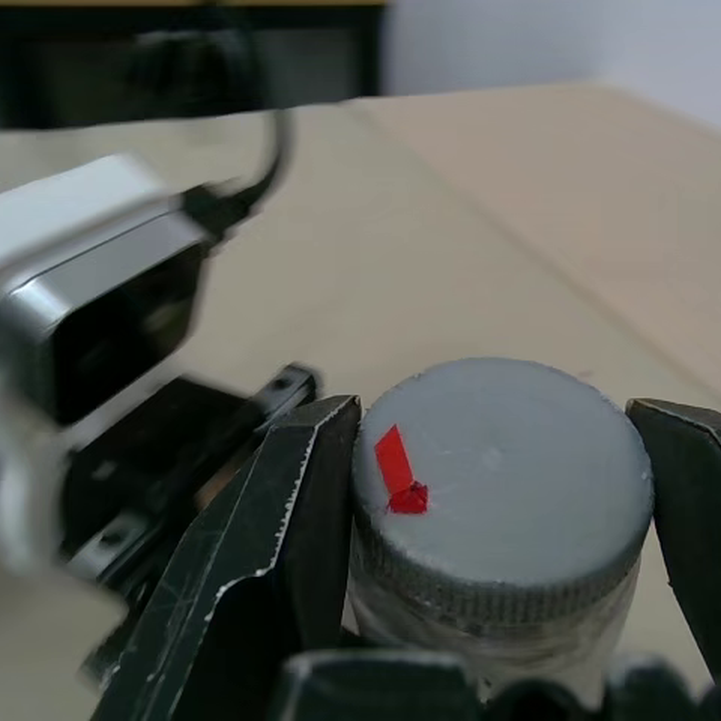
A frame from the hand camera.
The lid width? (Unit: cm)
4.3
